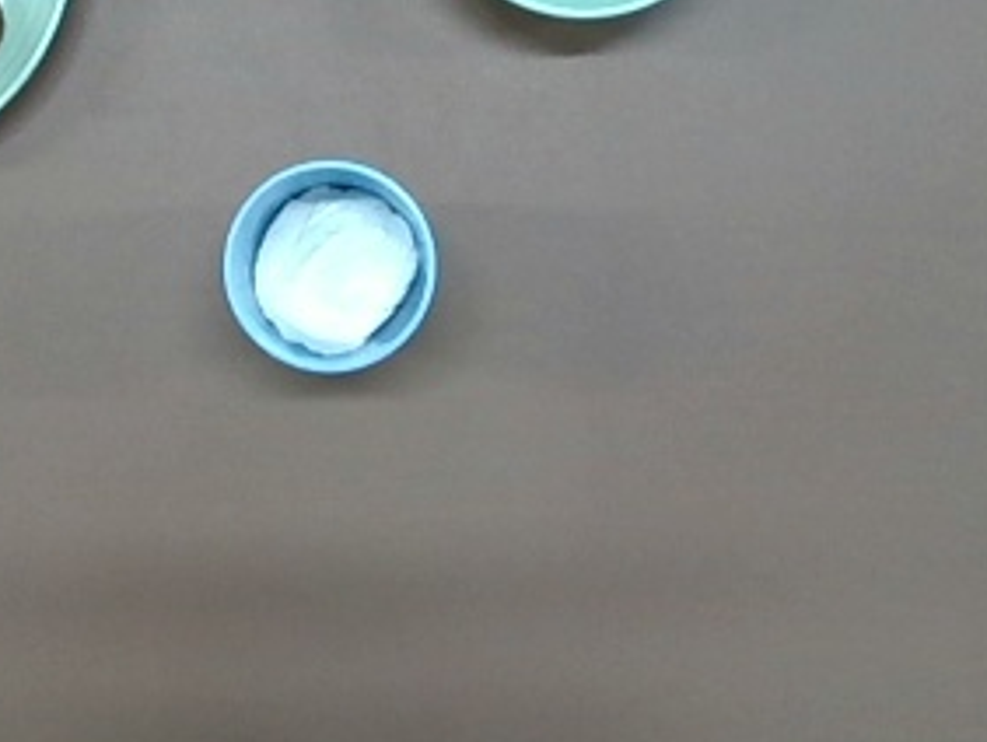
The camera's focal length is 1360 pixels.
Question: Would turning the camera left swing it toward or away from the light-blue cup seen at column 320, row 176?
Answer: Toward.

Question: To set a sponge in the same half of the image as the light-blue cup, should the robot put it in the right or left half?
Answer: Left.

